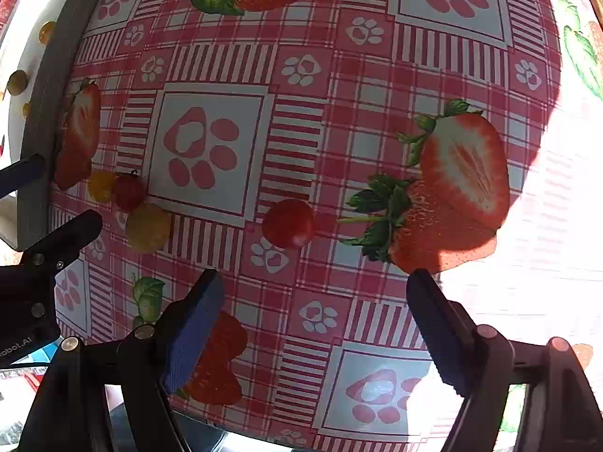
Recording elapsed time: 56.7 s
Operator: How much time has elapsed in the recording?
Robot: 56.7 s
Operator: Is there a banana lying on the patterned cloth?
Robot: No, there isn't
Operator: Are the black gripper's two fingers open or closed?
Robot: Open
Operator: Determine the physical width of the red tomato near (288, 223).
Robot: 0.024 m.
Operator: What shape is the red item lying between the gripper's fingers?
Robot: It is round, like a small ball.
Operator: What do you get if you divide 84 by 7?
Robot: 12
